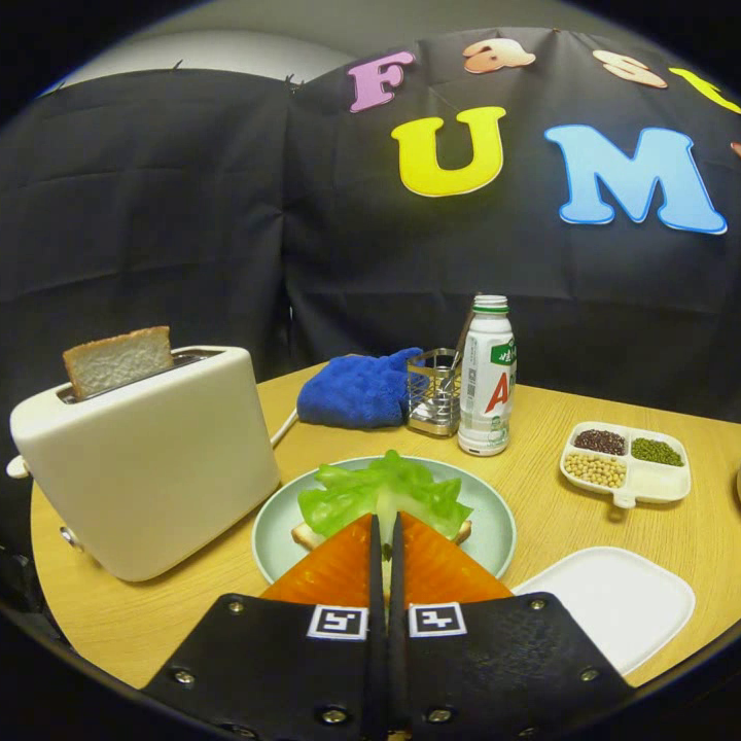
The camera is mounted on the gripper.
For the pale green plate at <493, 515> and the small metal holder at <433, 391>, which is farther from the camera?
It's the small metal holder.
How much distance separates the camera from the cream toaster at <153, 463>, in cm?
18.6 centimetres or so.
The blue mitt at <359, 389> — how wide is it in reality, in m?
The blue mitt at <359, 389>: about 0.159 metres.
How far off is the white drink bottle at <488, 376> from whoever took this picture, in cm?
About 35.2 centimetres.
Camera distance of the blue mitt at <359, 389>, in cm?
Estimated at 46.7 centimetres.
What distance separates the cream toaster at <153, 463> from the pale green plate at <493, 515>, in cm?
Somewhere around 27.0 centimetres.
